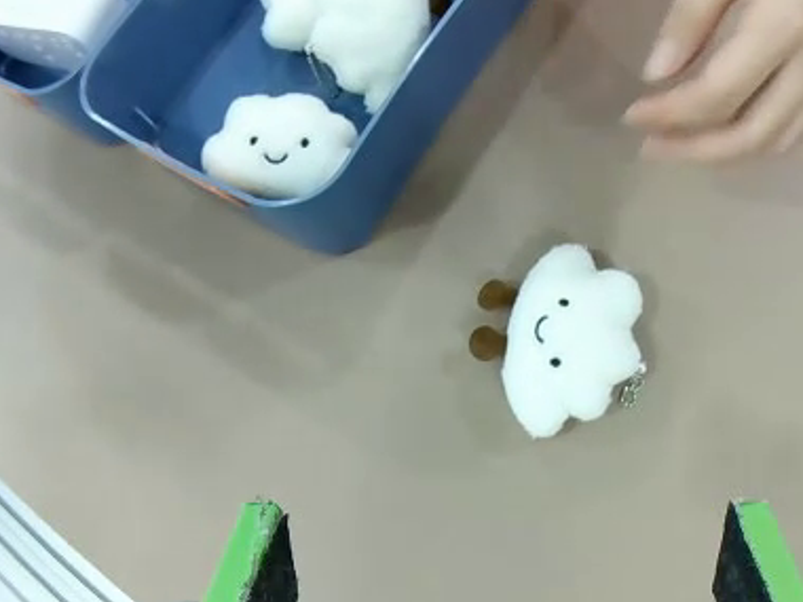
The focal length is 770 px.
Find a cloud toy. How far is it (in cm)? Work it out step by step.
Location: (569, 336)
Edge pixels: (502, 373), (643, 295)
Size in pixels = √((643 − 502)² + (373 − 295)²) = 161 px
Actual size ≈ 8.6 cm
Distance from the camera = focal length × actual size ÷ size in pixels = 770 × 8.6 ÷ 161 = 41.1 cm
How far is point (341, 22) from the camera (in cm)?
42.5
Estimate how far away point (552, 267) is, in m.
0.408
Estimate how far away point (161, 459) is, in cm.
44.5
